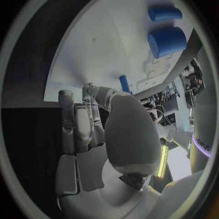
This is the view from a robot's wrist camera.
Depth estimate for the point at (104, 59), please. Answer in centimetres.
Its depth is about 8.3cm.

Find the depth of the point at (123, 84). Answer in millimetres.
124mm or so.

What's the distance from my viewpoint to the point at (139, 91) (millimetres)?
Depth: 310mm.

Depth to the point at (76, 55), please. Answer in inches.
2.5in, roughly.

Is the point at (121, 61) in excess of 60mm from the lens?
yes

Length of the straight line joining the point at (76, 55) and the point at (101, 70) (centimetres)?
I get 5.2cm.

